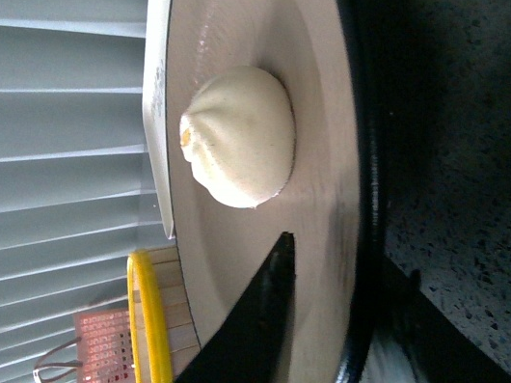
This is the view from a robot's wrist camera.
Prompt: What is the depth value of the bun?
(A) 5.4 inches
(B) 3.4 inches
Response: (A)

Prompt: Let me know whether the bun exceeds 4 inches in width.
(A) No
(B) Yes
Response: (A)

